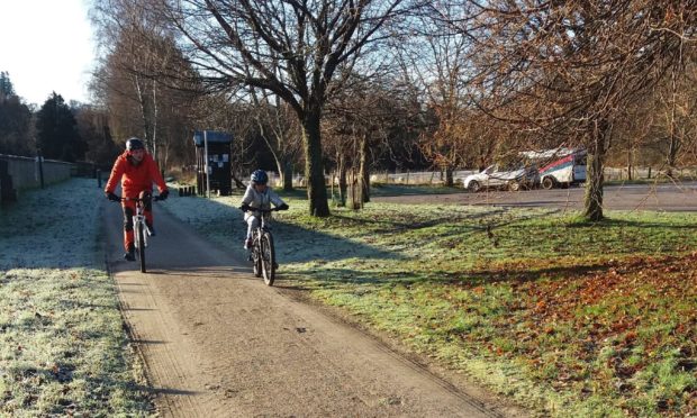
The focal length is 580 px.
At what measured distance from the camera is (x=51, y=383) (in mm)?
4492

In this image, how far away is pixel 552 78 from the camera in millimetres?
6961

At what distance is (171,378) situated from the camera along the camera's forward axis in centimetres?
484

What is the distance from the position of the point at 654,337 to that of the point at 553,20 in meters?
3.17

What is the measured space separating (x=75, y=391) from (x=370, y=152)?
16.9m

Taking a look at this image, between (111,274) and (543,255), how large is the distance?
7.30 metres

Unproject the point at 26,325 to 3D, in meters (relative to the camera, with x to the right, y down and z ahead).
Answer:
(-3.36, 1.22, 6.09)

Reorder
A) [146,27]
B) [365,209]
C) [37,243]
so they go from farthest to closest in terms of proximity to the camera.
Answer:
[365,209], [146,27], [37,243]

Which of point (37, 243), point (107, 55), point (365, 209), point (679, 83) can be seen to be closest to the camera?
point (679, 83)

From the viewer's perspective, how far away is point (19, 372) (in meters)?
4.67

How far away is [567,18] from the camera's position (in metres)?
6.03

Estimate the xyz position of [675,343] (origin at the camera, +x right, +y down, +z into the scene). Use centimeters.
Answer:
(275, 113, 492)

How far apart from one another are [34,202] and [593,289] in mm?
21031

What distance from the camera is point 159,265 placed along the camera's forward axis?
33.6 ft

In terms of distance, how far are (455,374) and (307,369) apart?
4.17 ft

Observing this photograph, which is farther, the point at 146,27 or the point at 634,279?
the point at 146,27

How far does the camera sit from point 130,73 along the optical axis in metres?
15.5

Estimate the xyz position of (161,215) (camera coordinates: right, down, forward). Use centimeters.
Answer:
(-671, 22, 2091)

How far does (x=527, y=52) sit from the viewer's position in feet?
19.4

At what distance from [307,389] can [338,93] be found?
1244 cm

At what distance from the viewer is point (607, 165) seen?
9.25m
